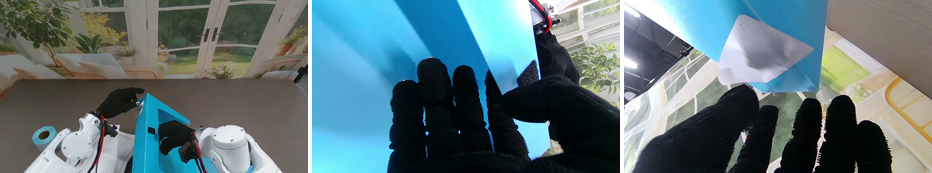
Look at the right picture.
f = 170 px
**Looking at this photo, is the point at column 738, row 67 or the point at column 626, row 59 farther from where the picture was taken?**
the point at column 626, row 59

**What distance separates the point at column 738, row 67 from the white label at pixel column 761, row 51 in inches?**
roughly 1.0 inches

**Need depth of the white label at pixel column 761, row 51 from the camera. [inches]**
roughly 3.8 inches

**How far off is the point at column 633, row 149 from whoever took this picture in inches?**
roughly 26.0 inches

